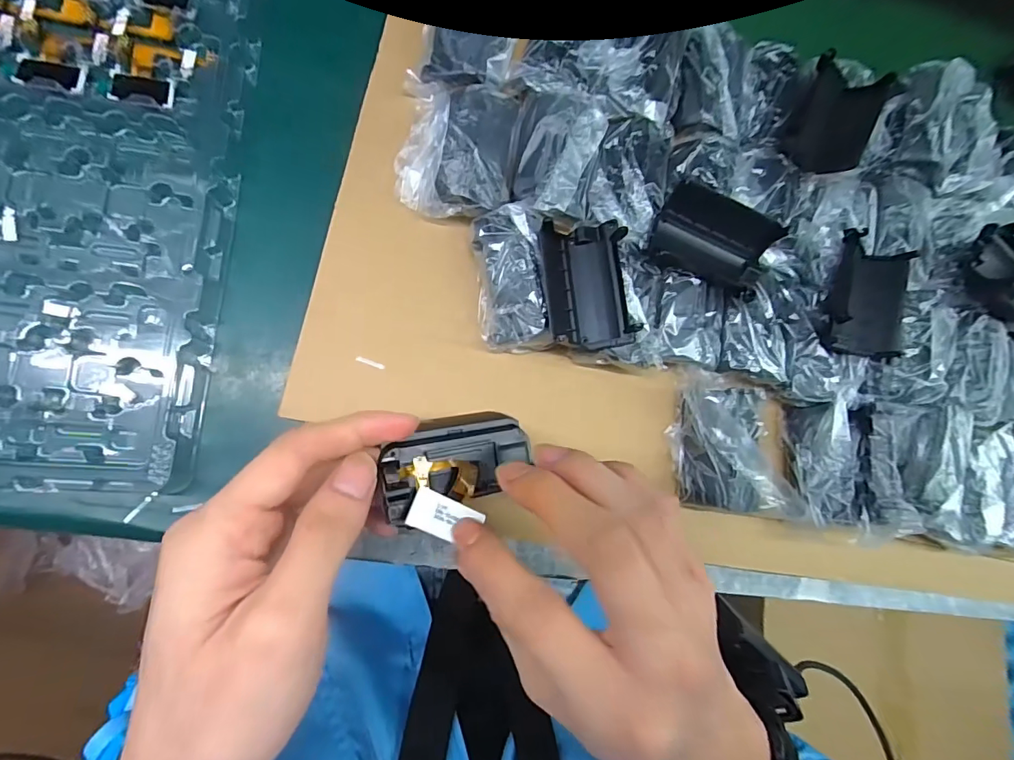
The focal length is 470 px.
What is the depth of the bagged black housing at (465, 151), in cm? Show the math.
Endpoints: (458, 86), (458, 216)
True size ≈ 7.5 cm
Size in the image = 216 − 86 = 130 px
Distance = focal length × true size ÷ size in the image = 470 × 7.5 ÷ 130 = 27.1 cm
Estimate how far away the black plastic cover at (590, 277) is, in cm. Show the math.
Endpoints: (580, 225), (597, 351)
True size ≈ 7.1 cm
Size in the image = √((597 − 580)² + (351 − 225)²) = 127 px
Distance = focal length × true size ÷ size in the image = 470 × 7.1 ÷ 127 = 26.3 cm
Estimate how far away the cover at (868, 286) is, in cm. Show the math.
Endpoints: (865, 229), (844, 354)
True size ≈ 7.8 cm
Size in the image = √((865 − 844)² + (354 − 229)²) = 127 px
Distance = focal length × true size ÷ size in the image = 470 × 7.8 ÷ 127 = 28.9 cm
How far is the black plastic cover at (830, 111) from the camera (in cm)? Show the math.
Endpoints: (833, 49), (782, 153)
True size ≈ 7.5 cm
Size in the image = √((833 − 782)² + (153 − 49)²) = 116 px
Distance = focal length × true size ÷ size in the image = 470 × 7.5 ÷ 116 = 30.4 cm
